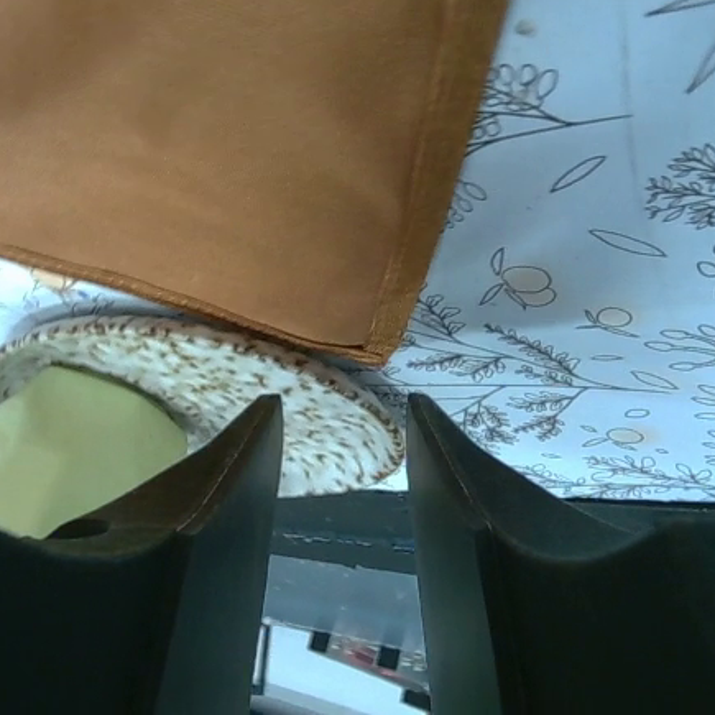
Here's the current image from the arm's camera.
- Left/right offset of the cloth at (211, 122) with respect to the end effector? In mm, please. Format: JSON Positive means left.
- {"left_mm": 23}
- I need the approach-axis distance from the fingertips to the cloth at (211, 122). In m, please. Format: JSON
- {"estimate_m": 0.02}
